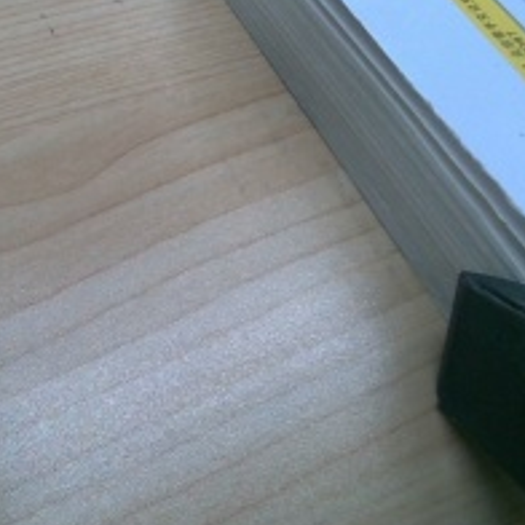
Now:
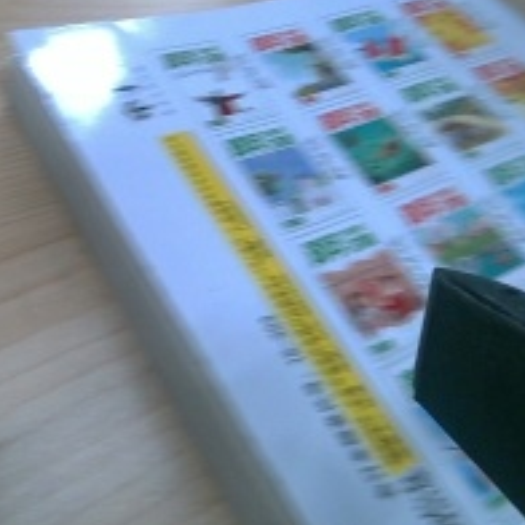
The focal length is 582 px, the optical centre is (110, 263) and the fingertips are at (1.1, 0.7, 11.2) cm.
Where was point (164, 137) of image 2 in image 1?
out of view
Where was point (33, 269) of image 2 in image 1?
[239, 129]
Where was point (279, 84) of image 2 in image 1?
out of view
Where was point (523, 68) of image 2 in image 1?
out of view
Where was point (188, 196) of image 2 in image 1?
[467, 25]
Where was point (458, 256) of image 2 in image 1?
out of view
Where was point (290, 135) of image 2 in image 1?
out of view
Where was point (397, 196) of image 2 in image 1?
out of view
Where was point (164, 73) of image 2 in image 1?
out of view
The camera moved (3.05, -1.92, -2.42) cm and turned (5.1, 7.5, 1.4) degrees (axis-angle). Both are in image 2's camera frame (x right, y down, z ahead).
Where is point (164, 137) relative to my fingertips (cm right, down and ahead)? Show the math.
Same point in image 1: out of view, so can't triangulate
Depth by eye ≈ 15.2 cm
Right of the camera = (x - centre x) · depth / focal length = (164 - 110) · 15.2 / 582 = 1.4 cm
Down from the camera = (y - centre y) · depth / focal length = (137 - 263) · 15.2 / 582 = -3.3 cm
From the fingertips = (right, down, depth) - fingertips = (1.4, -3.3, 15.2) - (1.1, 0.7, 11.2) = (0.3, -4.0, 4.0) cm
Between the fingers? no
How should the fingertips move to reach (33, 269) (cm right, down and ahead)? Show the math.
Same point in image 1: (239, 129)
Lens distortion: small
Corrected for the turn = (239, 129) rotated by (-5.1, -7.5, -1.4) degrees = (157, 183)
Disparity in x = 157 - 33 = 124 px
Pixels from centre = 157 - 110 = 47 px
Depth = (focal length · move right - pixels from centre · move ahead) / disparity = (582 · 3.05 - 47 · (-2.42)) / 124 = (1775.1 - (-113.74)) / 124 = 1888.84 / 124 = 15.2 cm
Right of the camera = (x - centre x) · depth / focal length = (33 - 110) · 15.2 / 582 = -2.0 cm
Down from the camera = (y - centre y) · depth / focal length = (269 - 263) · 15.2 / 582 = 0.2 cm
From the fingertips = (right, down, depth) - fingertips = (-2.0, 0.2, 15.2) - (1.1, 0.7, 11.2) = (-3.1, -0.5, 4.0) cm
Between the fingers? no
